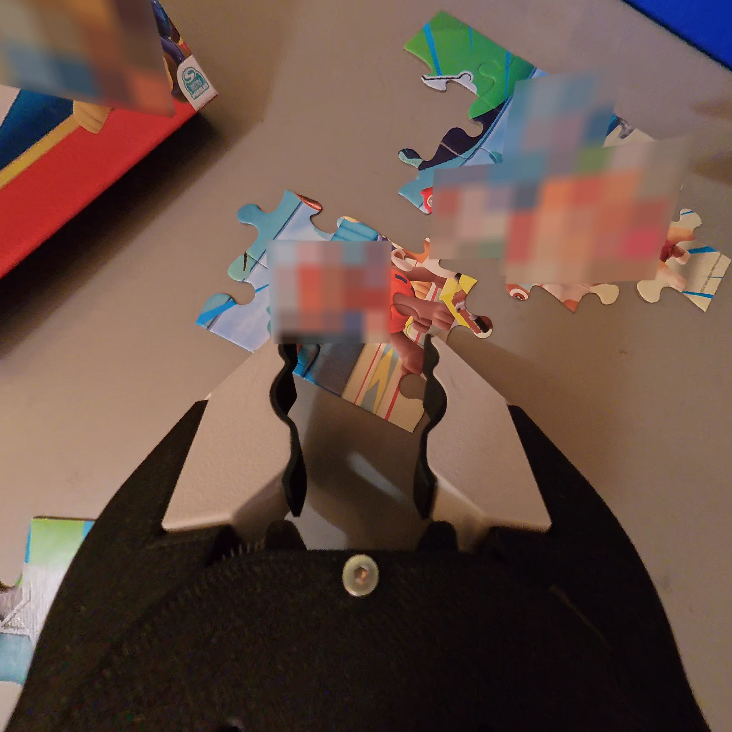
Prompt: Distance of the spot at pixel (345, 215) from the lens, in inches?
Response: 6.6

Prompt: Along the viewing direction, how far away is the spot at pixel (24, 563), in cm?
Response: 12.6

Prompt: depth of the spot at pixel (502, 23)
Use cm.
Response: 20.4

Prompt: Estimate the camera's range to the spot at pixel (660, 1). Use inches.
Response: 8.0

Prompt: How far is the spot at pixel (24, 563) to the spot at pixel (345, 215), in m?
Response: 0.213

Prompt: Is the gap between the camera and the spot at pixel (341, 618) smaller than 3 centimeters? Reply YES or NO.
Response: NO

